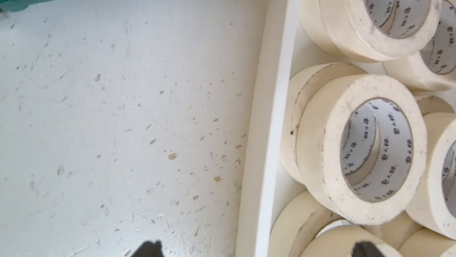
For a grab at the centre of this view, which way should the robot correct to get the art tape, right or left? right
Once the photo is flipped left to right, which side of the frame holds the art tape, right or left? left
